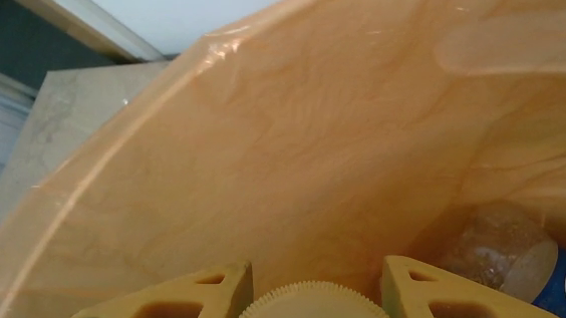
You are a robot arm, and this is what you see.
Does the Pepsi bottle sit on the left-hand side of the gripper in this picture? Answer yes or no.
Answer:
no
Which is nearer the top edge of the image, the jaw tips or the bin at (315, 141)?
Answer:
the bin at (315, 141)
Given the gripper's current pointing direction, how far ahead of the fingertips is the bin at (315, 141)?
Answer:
~6.6 centimetres
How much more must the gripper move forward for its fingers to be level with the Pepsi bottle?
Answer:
~10.9 centimetres
